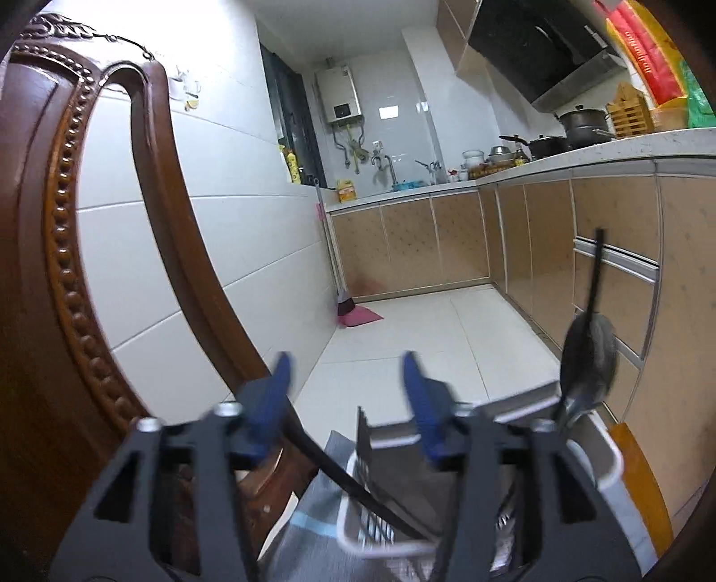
[request] Need to know if point (x=210, y=123) is further from the camera than point (x=521, y=206).
[reply] Nope.
[request] depth of point (x=506, y=361)
[reply] 1.020 m.
[request] Compute the depth of point (x=248, y=302) in camera coordinates.
[reply] 0.928 m.
[request] Calculate the distance from point (x=248, y=302) to point (x=210, y=123).
[reply] 0.680 m.
